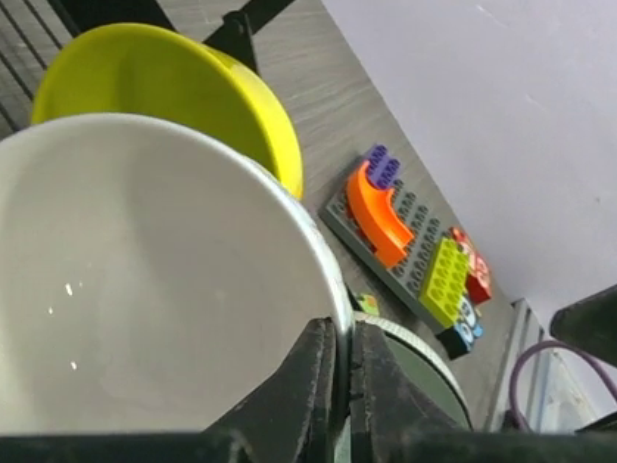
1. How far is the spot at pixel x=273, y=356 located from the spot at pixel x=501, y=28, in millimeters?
Around 565 mm.
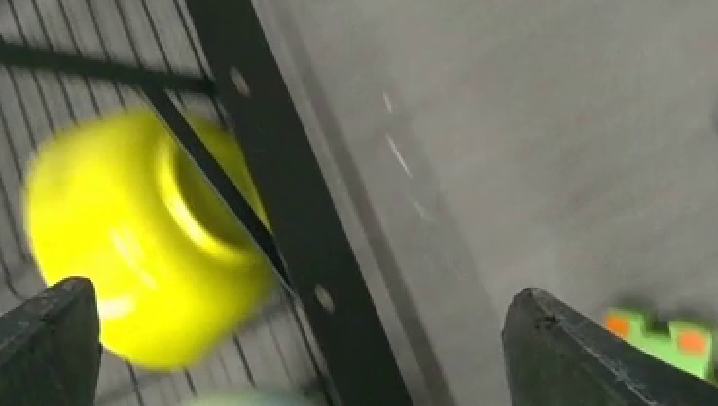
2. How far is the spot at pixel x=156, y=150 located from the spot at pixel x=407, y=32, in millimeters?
Around 119 mm.
